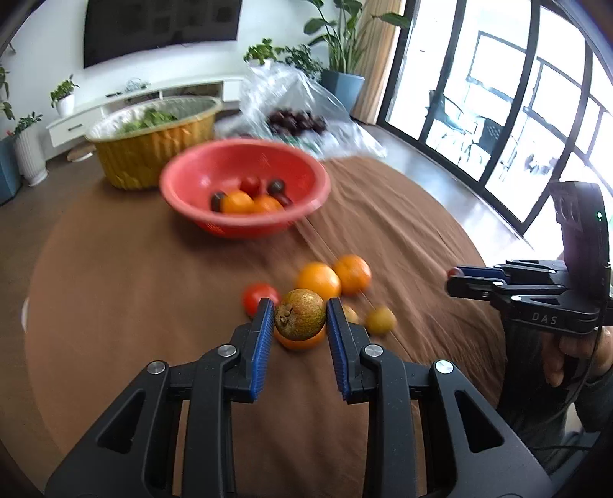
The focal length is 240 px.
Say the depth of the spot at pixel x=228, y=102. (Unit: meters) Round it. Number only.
1.55
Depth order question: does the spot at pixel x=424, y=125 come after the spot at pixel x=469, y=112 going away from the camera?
yes
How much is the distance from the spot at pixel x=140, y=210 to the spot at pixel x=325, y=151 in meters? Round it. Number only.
0.31
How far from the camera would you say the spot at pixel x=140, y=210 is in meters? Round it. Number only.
0.27
